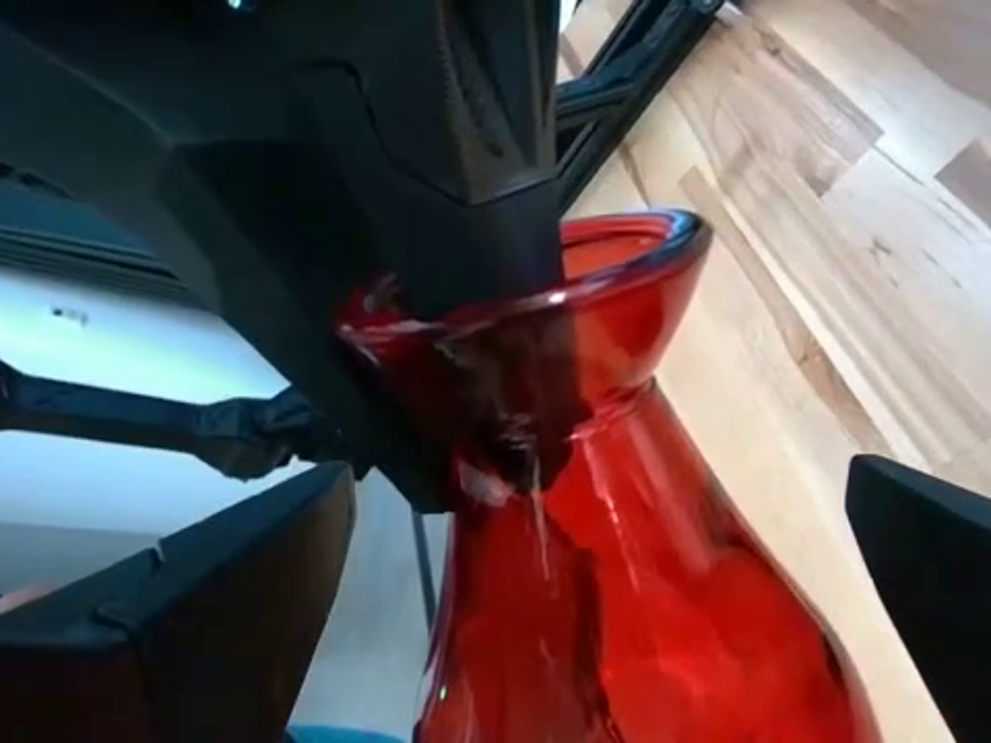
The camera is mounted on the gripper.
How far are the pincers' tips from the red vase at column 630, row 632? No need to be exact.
Approximately 3 centimetres.
